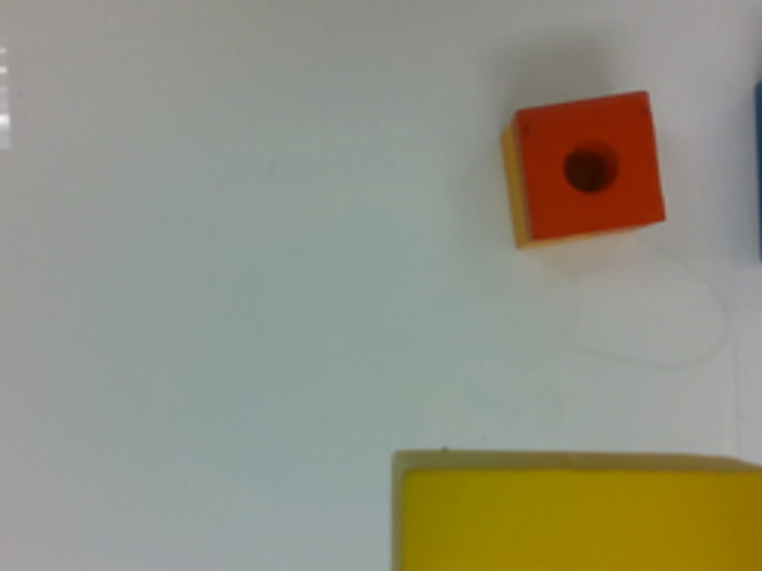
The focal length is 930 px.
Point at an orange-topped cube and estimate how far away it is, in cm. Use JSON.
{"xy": [581, 159], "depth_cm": 29.5}
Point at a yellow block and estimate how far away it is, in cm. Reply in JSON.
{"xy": [502, 536], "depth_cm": 11.7}
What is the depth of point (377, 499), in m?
0.316
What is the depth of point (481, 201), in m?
0.313
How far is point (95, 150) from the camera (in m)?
0.313
